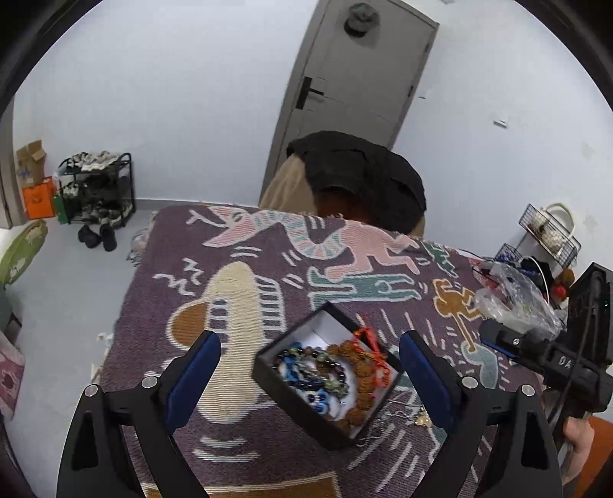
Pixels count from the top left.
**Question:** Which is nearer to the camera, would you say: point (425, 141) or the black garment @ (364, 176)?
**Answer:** black garment @ (364, 176)

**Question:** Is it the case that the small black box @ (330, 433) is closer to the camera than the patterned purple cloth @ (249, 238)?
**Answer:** Yes.

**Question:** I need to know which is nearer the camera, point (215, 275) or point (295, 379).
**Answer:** point (295, 379)

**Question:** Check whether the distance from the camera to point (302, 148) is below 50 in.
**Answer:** Yes.

